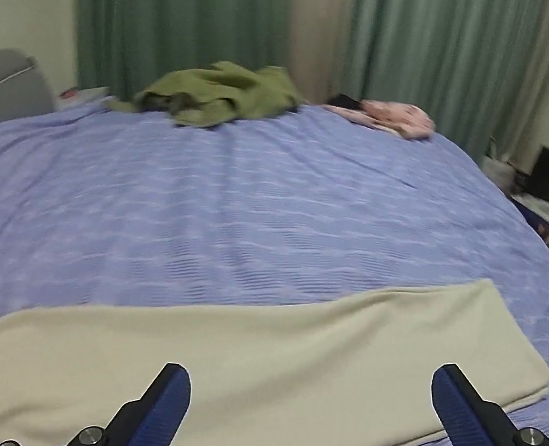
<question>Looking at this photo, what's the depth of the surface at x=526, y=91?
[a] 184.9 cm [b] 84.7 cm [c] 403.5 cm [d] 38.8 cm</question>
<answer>a</answer>
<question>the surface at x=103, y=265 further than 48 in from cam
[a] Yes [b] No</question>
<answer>b</answer>
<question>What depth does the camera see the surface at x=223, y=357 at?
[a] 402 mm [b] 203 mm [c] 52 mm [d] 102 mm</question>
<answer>a</answer>
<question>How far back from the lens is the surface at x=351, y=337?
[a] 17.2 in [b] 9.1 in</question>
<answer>a</answer>
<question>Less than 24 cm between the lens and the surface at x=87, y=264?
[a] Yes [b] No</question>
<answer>b</answer>
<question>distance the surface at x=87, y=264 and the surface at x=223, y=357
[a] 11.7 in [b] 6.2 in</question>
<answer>a</answer>
